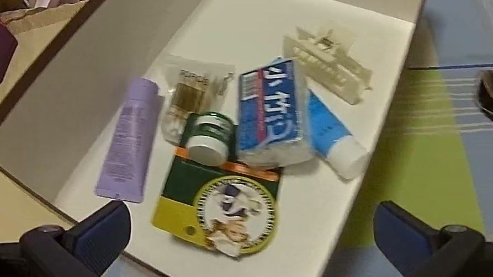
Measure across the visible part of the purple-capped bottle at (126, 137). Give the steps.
Actual size ≈ 3.6 cm
Edge pixels: (113, 135), (152, 143)
Size in the image = √((152 − 113)² + (143 − 135)²) = 40 px
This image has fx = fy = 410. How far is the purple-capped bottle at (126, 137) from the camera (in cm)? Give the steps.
Distance from the camera = focal length × actual size ÷ size in the image = 410 × 3.6 ÷ 40 = 36.9 cm
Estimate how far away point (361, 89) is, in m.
0.358
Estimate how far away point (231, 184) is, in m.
0.325
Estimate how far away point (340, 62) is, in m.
0.358
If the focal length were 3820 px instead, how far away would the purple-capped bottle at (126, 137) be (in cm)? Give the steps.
Distance from the camera = focal length × actual size ÷ size in the image = 3820 × 3.6 ÷ 40 = 343.8 cm
